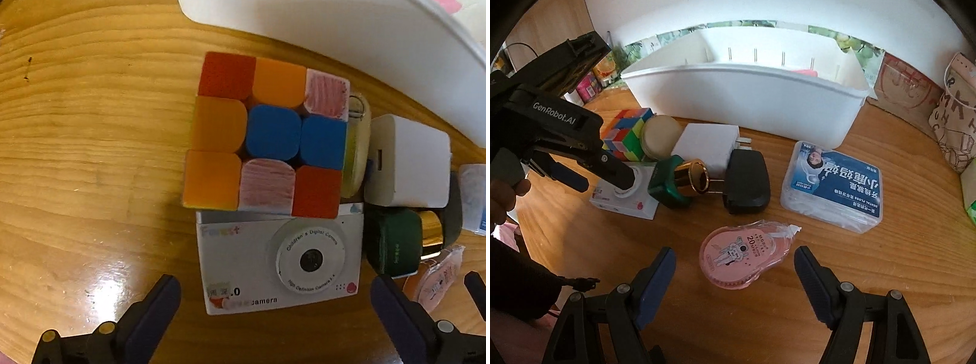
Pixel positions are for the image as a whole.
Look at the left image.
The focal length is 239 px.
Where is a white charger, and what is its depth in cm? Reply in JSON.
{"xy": [408, 162], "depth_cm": 11.7}
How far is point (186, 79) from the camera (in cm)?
11.3
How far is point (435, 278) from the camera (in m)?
0.15
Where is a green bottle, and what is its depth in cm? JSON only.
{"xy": [393, 246], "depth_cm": 11.4}
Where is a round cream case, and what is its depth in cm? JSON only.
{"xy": [356, 152], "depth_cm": 9.3}
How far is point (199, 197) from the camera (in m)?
0.07
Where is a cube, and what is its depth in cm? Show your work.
Location: (265, 133)
Edges: (246, 129), (300, 136)
Size in pixels = sqrt((300 - 246)^2 + (136 - 129)^2) = 54 px
Physical size ≈ 1.8 cm
Distance from the camera = focal length * physical size / size in pixels = 239 * 1.8 / 54 = 8.0 cm
